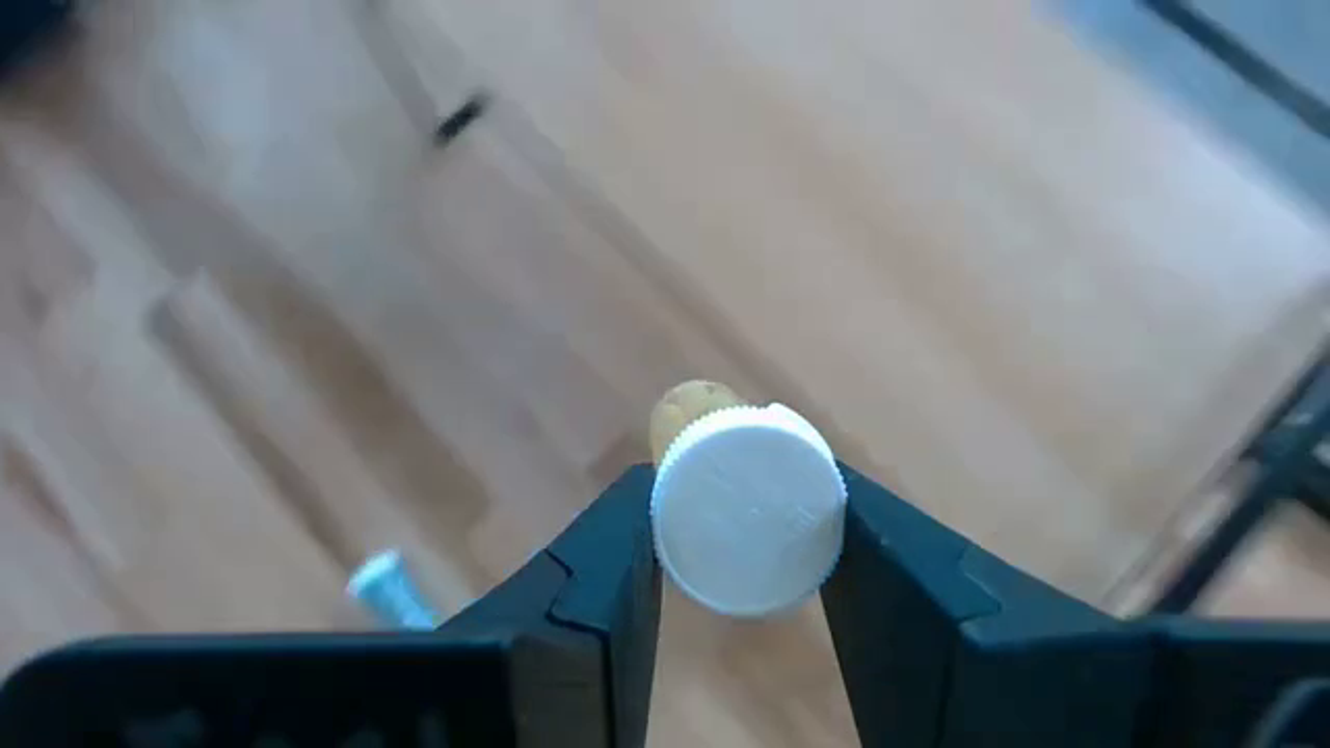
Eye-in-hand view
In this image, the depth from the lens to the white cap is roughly 85 mm.
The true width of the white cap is 25 mm.
